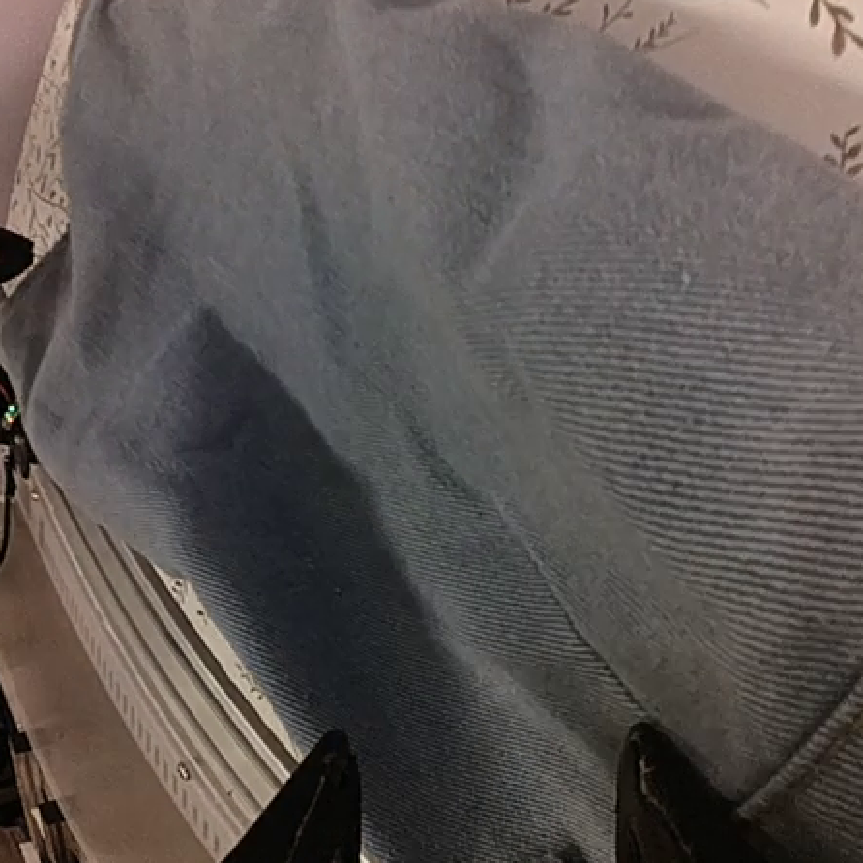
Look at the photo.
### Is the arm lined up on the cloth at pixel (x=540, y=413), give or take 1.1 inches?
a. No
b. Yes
a

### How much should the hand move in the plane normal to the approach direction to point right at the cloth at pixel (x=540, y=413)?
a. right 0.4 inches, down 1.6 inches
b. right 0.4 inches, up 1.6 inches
b

